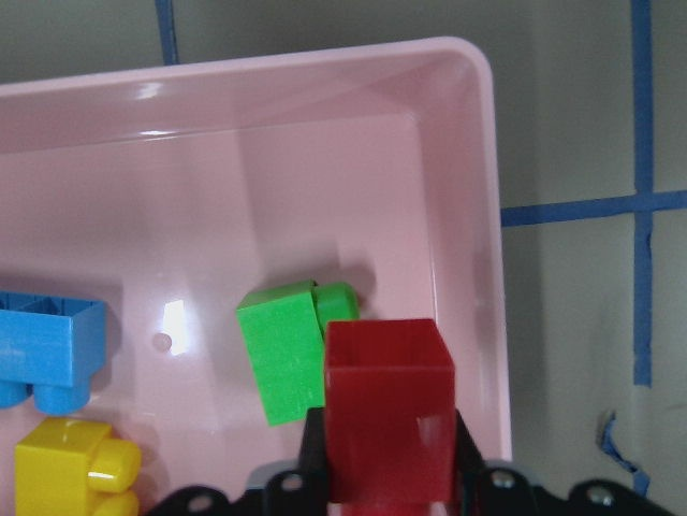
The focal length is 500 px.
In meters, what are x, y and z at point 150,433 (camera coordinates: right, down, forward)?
(-0.114, 0.103, 0.291)

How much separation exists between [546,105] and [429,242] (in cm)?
9.3

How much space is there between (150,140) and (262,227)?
0.243 ft

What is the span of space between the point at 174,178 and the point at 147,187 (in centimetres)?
1.5

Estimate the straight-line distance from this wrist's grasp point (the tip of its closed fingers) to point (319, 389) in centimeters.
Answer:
9.3

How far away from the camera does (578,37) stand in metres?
0.256

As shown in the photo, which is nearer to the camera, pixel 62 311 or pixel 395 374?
pixel 395 374

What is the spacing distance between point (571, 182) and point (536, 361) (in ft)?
0.334

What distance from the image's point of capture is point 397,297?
276 mm

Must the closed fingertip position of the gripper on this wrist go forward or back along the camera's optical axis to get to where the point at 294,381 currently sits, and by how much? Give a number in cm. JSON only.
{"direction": "forward", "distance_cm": 8.8}

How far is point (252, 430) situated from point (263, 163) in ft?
0.500

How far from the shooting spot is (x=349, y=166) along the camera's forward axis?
265mm

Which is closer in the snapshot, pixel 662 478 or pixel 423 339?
pixel 423 339

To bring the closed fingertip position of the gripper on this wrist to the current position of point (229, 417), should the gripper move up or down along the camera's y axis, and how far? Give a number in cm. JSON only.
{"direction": "down", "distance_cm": 3.5}

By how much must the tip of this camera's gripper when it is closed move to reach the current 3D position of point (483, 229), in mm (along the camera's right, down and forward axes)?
(37, -68, 15)

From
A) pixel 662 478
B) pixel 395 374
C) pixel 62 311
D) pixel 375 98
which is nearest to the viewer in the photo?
pixel 395 374

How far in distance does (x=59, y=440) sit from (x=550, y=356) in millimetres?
274

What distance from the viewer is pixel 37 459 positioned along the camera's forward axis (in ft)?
0.854

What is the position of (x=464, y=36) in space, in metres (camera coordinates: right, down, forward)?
(0.061, -0.114, 0.256)

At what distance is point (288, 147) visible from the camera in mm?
264

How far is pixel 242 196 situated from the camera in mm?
268

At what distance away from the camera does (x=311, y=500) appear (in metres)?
0.114

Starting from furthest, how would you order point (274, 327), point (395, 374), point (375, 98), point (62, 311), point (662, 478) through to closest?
point (662, 478), point (62, 311), point (274, 327), point (375, 98), point (395, 374)

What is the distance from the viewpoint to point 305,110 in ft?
0.763

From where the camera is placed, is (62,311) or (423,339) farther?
(62,311)

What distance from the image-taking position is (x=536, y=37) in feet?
0.841

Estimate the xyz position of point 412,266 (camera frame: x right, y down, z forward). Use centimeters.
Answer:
(3.7, 0.4, 27.3)
